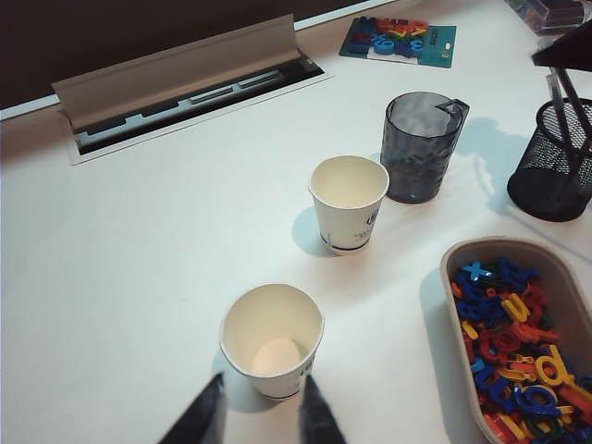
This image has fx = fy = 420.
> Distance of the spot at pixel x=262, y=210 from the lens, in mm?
The camera is 485mm from the spot at pixel x=262, y=210.
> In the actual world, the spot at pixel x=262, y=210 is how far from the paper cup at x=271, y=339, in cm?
16.4cm
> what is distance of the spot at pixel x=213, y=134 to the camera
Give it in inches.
Close to 22.7in.
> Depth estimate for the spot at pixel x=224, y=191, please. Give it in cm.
Roughly 50.7cm from the viewpoint.
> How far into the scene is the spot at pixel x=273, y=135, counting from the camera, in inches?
It's about 22.5in away.
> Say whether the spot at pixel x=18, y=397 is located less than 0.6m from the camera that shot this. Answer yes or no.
Yes
